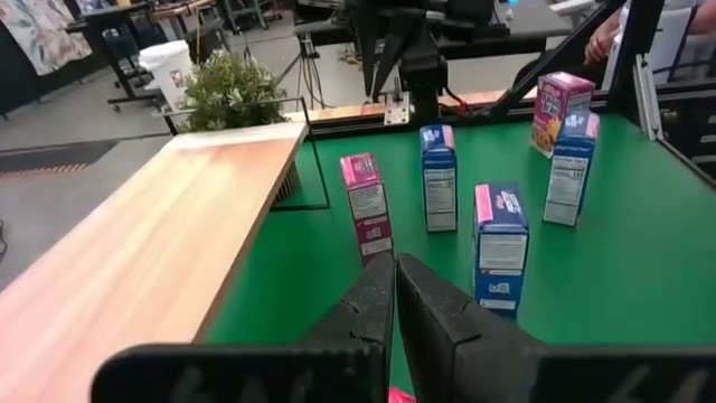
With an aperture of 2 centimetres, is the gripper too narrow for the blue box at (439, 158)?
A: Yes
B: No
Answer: A
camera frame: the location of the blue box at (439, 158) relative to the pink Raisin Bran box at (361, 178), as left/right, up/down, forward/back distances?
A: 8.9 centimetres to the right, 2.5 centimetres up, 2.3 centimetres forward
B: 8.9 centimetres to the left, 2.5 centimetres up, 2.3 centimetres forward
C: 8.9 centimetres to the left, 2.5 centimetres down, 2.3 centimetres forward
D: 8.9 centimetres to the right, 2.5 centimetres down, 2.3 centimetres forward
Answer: A
